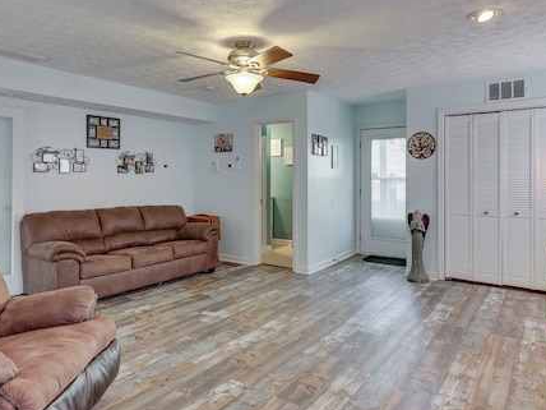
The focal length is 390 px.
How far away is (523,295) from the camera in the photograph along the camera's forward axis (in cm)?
448

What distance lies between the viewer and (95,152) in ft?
16.6

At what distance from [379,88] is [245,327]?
353 cm

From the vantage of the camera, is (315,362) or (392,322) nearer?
(315,362)

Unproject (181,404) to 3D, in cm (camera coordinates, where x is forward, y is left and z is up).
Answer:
(233, 54, -116)

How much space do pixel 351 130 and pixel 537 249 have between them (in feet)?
10.1

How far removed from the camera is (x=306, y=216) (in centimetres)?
537

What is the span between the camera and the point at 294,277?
17.1 ft

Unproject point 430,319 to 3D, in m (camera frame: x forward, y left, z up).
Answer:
(3.72, -1.44, -1.04)

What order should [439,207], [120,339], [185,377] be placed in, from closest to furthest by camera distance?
[185,377], [120,339], [439,207]

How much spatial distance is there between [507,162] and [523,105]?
0.67 m

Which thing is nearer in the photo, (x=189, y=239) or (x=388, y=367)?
(x=388, y=367)

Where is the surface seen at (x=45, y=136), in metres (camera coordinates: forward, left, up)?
(4.51, 2.74, 0.83)

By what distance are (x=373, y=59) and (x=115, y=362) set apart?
341cm

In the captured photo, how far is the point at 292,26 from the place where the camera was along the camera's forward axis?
292 centimetres

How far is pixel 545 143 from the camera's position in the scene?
442 centimetres

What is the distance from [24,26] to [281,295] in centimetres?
351

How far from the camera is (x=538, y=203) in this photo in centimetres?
450

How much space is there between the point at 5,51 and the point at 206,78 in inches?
77.9

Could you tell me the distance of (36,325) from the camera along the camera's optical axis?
2.25 metres

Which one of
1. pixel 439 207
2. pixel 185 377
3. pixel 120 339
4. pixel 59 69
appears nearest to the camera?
pixel 185 377

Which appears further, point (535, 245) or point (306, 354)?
point (535, 245)

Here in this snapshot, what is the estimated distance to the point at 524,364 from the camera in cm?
286
